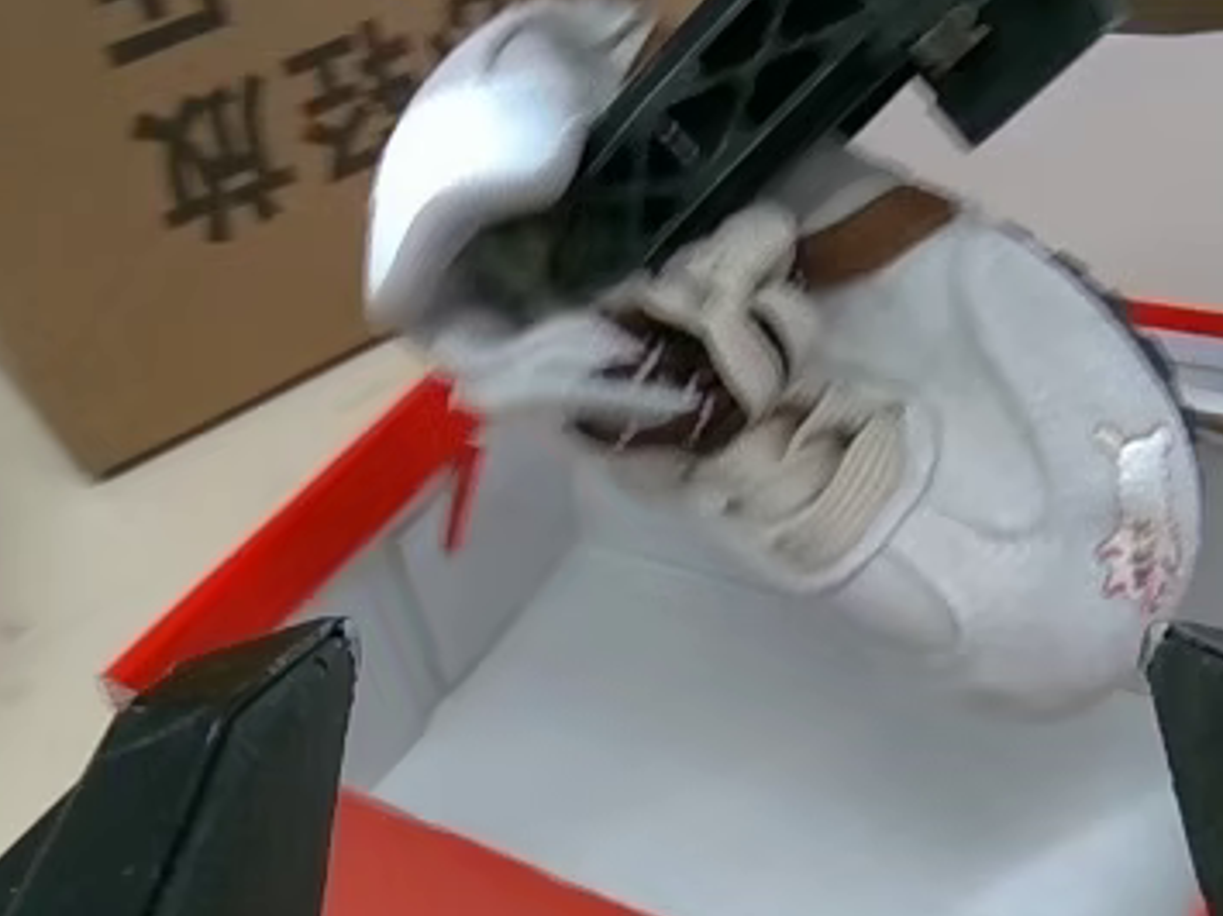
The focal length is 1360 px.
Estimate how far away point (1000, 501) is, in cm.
20.5
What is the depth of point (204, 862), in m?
0.07
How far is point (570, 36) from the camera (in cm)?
20.0
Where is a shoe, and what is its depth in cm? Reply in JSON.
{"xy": [893, 401], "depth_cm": 20.5}
